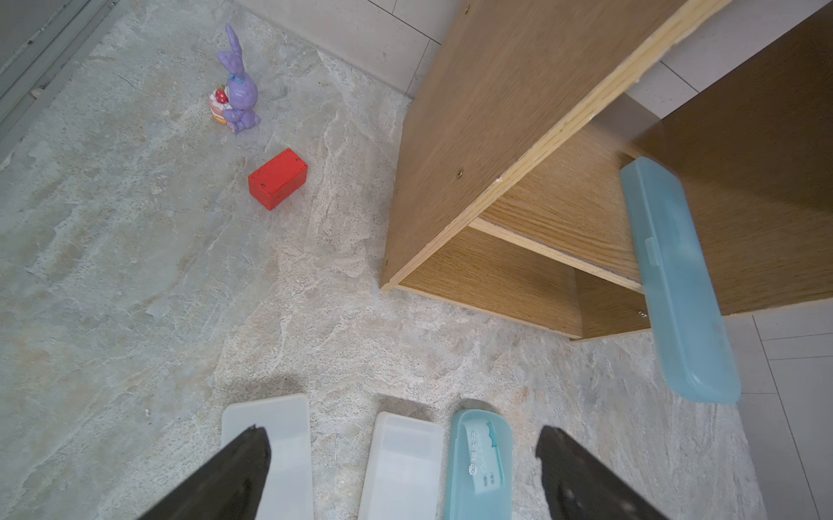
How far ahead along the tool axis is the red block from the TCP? 0.247 m.
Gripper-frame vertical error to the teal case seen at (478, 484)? Down: 0.230 m.
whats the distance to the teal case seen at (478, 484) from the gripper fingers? 0.267 m.
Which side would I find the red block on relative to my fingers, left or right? Left.
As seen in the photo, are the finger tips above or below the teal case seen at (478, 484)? Above.
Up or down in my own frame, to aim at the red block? Up.
